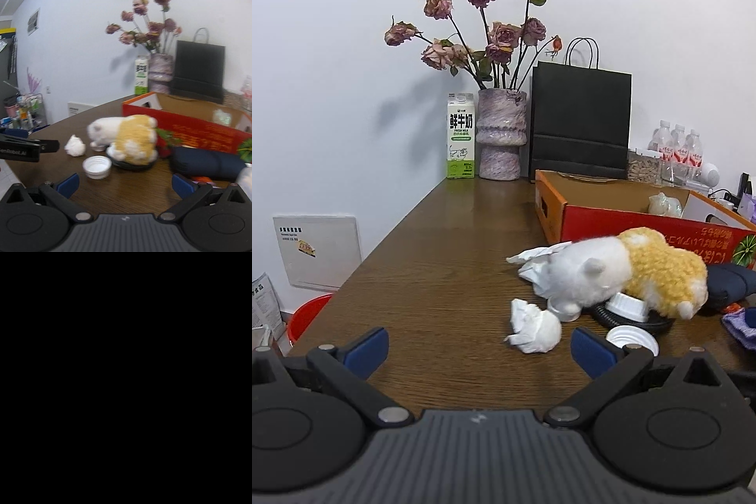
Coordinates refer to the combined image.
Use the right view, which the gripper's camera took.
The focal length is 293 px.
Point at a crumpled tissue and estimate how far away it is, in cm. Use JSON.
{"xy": [535, 328], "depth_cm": 19.8}
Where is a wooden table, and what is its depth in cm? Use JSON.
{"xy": [443, 277], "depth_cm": 30.0}
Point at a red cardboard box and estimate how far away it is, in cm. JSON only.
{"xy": [599, 222], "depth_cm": 28.7}
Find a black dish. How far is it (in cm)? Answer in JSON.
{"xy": [631, 321], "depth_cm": 20.9}
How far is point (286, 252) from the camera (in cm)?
106.1
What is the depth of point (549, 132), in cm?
67.9
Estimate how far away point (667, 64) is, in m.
0.611
